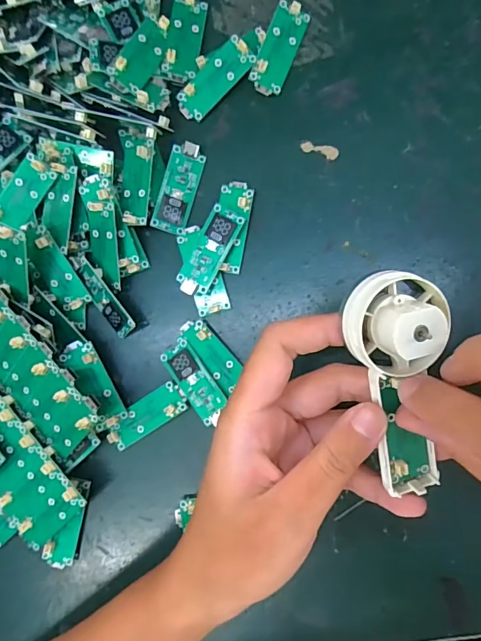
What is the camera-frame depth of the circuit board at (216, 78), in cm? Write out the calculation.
Opposite edges: (246, 45), (181, 113)
Actual size across the view ≈ 5.4 cm
Apparent size = √((246 - 181)² + (113 - 45)²) = 94 px
Focal length ≈ 440 px
Depth = focal length · actual size / apparent size = 440 · 5.4 / 94 = 25.3 cm
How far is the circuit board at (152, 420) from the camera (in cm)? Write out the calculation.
Opposite edges: (108, 440), (181, 393)
Actual size across the view ≈ 4.9 cm
Apparent size = √((181 - 108)² + (440 - 393)²) = 87 px
Depth = focal length · actual size / apparent size = 440 · 4.9 / 87 = 24.8 cm
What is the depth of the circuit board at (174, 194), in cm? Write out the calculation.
Opposite edges: (192, 143), (165, 232)
Actual size across the view ≈ 5.3 cm
Apparent size = √((192 - 165)² + (232 - 143)²) = 93 px
Depth = focal length · actual size / apparent size = 440 · 5.3 / 93 = 25.1 cm
